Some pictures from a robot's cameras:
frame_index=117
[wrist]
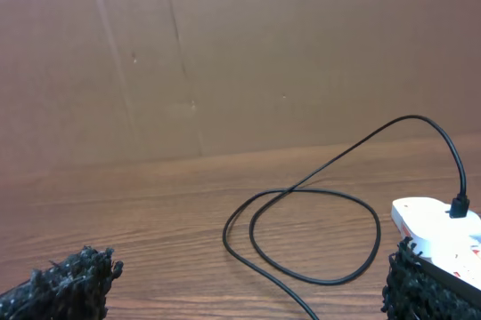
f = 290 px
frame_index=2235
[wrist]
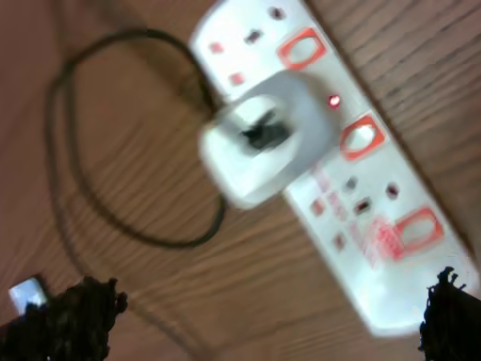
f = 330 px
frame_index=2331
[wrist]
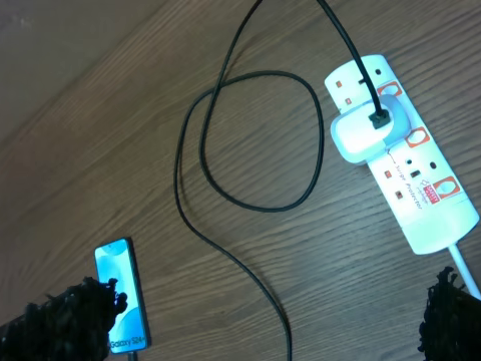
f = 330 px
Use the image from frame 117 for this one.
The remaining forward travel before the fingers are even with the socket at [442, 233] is 15.4 centimetres.
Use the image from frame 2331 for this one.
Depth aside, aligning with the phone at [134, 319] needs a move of 19.9 centimetres to the left and 30.1 centimetres down.
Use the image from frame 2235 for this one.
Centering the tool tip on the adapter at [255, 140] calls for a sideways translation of 0.8 centimetres to the left.
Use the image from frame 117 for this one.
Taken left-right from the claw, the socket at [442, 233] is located 18.5 centimetres to the right.
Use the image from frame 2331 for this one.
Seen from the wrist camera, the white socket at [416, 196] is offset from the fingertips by 13.4 centimetres to the right.
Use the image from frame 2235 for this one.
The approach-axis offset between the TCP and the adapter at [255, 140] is 7.4 centimetres.
